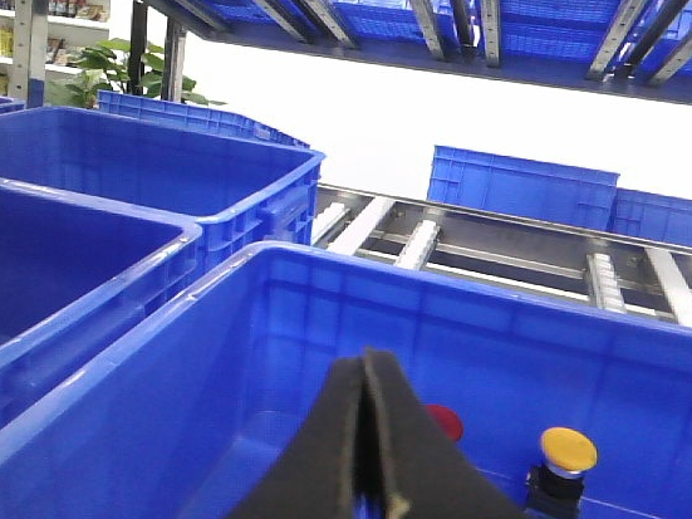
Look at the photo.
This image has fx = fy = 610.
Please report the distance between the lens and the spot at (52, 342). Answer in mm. The depth is 341 mm.
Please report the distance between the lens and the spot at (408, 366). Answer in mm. The depth is 475 mm.
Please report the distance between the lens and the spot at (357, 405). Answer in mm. The depth is 95 mm.
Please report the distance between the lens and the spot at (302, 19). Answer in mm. The depth is 1351 mm.
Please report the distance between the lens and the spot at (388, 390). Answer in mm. The depth is 98 mm.
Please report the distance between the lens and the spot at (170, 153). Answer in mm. The depth is 819 mm.
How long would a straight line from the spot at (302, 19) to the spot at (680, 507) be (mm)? Estimated: 1197 mm.
